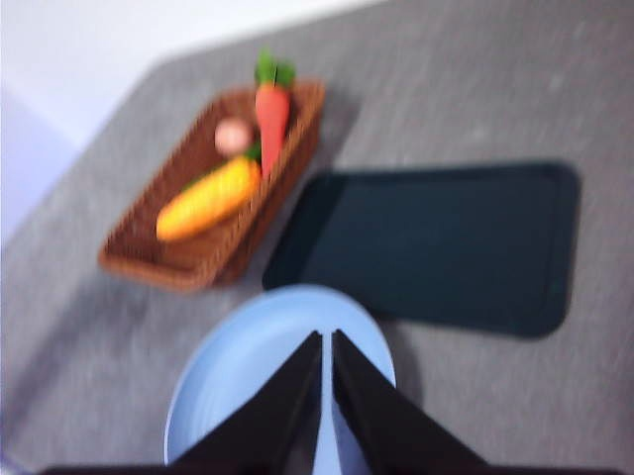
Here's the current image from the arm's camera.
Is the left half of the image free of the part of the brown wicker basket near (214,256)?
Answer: No.
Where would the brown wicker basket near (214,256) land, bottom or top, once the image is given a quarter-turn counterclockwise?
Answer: Bottom.
